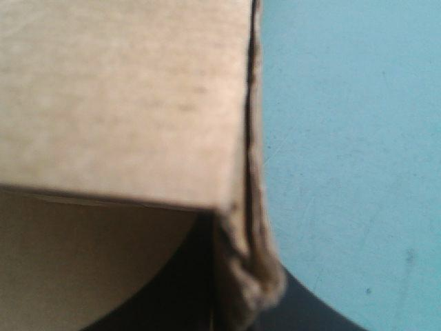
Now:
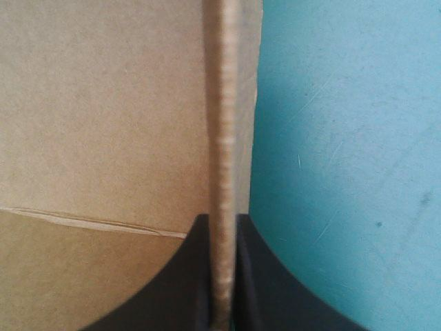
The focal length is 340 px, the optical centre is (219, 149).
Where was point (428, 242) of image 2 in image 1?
[422, 307]
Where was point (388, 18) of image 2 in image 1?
[339, 78]
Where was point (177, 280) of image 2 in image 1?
on the gripper
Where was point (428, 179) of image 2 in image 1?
[408, 234]
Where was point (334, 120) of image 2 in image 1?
[302, 173]
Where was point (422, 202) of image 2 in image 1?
[407, 260]
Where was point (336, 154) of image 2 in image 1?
[309, 210]
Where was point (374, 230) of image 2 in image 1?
[364, 300]
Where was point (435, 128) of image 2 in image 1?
[402, 180]
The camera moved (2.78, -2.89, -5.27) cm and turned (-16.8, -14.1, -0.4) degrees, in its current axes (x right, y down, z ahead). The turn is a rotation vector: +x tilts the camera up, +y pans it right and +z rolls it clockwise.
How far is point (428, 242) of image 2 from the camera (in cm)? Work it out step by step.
Same point in image 1: (422, 307)
Lens distortion: small
Without the rotation = (422, 307) rotated by (16.8, 14.1, 0.4) degrees = (528, 218)
Parallax in x = 528 − 428 = 100 px
Pixels from centre = 528 − 219 = 309 px
Depth = (focal length × move right − pixels from centre × move ahead) / parallax = (340 × 2.78 − 309 × (-5.27)) / 100 = (945.2 − (-1628.43)) / 100 = 2573.63 / 100 = 25.7 cm
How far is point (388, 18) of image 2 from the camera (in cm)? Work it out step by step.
Same point in image 1: (339, 78)
Lens distortion: small
Without the rotation = (339, 78) rotated by (16.8, 14.1, 0.4) degrees = (470, -55)
Parallax in x = 470 − 388 = 82 px
Pixels from centre = 470 − 219 = 251 px
Depth = (focal length × move right − pixels from centre × move ahead) / parallax = (340 × 2.78 − 251 × (-5.27)) / 82 = (945.2 − (-1322.77)) / 82 = 2267.97 / 82 = 27.7 cm
